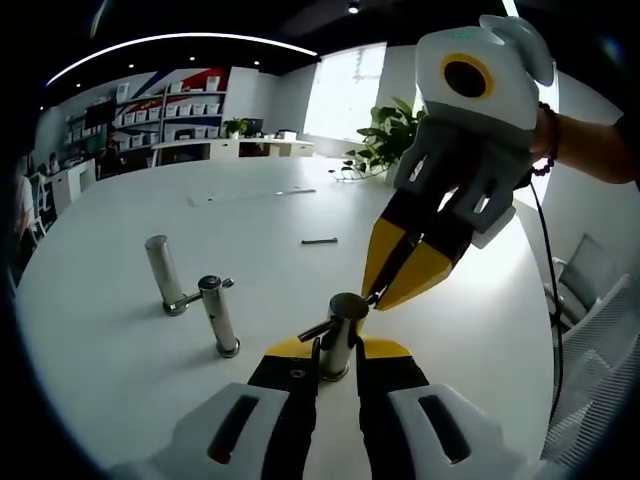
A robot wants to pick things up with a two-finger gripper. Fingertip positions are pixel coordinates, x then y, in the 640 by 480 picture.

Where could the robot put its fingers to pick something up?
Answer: [[161, 332], [260, 310]]

